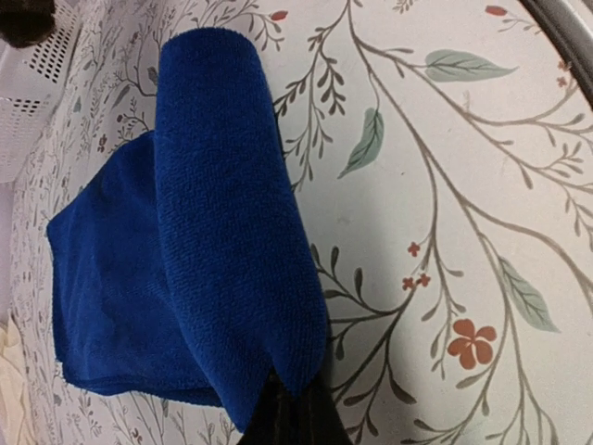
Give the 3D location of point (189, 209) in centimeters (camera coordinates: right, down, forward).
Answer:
(-3.4, -0.3, 9.8)

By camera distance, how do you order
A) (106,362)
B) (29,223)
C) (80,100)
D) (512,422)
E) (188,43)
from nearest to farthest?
(512,422) < (188,43) < (106,362) < (80,100) < (29,223)

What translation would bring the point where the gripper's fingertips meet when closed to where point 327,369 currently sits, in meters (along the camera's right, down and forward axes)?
(0.012, 0.002, 0.011)

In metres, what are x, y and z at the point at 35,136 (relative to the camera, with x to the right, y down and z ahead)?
(-0.395, -0.125, 0.360)

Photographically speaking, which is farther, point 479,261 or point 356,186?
point 356,186

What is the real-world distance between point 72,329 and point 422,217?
0.23 m

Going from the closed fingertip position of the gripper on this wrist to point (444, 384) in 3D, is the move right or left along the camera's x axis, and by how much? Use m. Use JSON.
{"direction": "right", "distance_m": 0.047}

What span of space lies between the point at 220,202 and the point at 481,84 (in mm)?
97

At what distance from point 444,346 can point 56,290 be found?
271 millimetres

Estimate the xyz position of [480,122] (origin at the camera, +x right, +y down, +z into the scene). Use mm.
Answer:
(61, -31, 89)

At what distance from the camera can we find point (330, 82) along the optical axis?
0.12m

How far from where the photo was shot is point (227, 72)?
111 millimetres

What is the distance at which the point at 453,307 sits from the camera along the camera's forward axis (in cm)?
8.6

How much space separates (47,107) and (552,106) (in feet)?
1.64

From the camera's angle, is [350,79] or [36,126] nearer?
[350,79]

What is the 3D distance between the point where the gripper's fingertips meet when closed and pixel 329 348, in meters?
0.02

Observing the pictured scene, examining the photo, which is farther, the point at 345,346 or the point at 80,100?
the point at 80,100

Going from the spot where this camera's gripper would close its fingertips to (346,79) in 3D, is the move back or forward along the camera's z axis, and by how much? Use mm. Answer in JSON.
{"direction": "forward", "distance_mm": 23}

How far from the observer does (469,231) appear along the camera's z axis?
87 mm

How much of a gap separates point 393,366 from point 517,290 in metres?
0.05

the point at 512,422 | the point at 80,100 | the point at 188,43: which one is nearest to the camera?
the point at 512,422

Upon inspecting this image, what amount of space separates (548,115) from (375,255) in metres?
0.08

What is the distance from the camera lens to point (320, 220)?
0.11m

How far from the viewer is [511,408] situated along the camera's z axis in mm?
70

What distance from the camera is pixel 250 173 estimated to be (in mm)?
102

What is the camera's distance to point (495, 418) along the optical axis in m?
0.07

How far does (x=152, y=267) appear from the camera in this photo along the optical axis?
5.86 inches
